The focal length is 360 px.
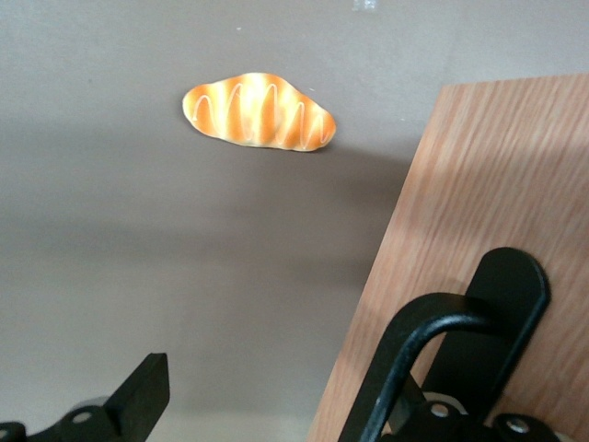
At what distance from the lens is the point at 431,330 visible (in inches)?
4.51

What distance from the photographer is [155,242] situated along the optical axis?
0.36 m

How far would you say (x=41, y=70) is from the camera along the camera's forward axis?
295 mm

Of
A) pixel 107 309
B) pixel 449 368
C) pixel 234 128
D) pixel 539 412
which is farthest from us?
pixel 107 309

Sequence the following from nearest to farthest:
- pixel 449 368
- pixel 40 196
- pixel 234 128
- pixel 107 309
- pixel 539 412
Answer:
pixel 539 412
pixel 449 368
pixel 234 128
pixel 40 196
pixel 107 309

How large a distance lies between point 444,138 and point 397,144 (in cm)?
19.9

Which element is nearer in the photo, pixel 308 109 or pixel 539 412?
pixel 539 412

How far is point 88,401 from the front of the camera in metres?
0.40

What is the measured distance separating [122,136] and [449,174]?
0.929 feet

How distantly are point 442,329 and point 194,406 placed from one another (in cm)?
40.1

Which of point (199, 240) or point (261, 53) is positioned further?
point (199, 240)

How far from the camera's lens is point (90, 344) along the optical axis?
0.38 m

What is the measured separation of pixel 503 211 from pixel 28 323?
1.425 feet

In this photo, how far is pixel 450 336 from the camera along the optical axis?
138 millimetres

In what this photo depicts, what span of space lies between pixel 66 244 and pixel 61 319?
0.281 ft

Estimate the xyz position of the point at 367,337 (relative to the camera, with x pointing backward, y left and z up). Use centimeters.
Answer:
(-19.1, -3.8, -5.9)

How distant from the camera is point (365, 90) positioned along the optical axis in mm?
342

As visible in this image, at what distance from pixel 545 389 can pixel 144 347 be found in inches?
15.12

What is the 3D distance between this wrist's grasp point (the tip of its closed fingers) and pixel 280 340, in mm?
265

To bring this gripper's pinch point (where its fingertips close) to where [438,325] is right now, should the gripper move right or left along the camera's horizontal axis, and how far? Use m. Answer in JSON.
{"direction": "right", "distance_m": 0.058}

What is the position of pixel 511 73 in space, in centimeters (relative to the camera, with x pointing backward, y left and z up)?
(-35.9, -21.6, 15.5)

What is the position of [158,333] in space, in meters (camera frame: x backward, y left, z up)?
(-0.389, 0.152, -0.118)

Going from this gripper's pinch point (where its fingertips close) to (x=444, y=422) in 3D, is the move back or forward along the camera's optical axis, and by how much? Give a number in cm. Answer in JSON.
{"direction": "back", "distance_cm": 6.7}

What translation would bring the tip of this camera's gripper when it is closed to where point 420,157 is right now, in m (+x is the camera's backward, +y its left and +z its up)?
(-0.022, -0.076, 0.089)

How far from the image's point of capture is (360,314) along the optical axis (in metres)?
0.20

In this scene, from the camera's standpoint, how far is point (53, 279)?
0.35m

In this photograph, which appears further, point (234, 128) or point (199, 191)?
point (199, 191)
